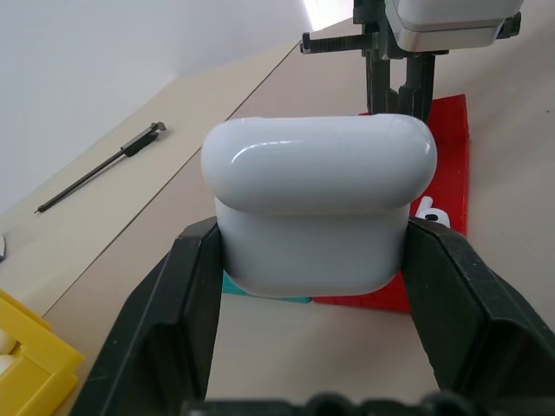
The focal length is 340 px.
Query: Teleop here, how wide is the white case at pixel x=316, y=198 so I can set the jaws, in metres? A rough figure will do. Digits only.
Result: 0.05
